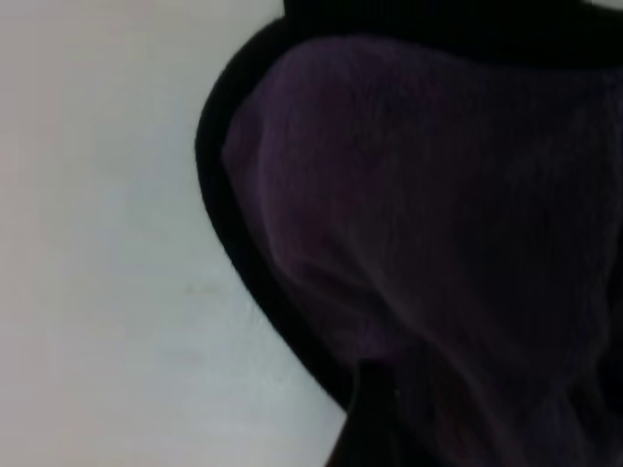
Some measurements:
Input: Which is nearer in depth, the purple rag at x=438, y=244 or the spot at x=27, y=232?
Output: The purple rag at x=438, y=244.
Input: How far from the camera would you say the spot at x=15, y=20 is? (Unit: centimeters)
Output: Depth: 15.4 centimeters.
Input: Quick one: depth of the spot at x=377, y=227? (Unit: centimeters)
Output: It's 13.8 centimeters away.
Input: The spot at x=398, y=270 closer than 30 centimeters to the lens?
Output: Yes.
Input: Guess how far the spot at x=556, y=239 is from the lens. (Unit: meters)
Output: About 0.134 meters.
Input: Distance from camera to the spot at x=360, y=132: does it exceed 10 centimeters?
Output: Yes.
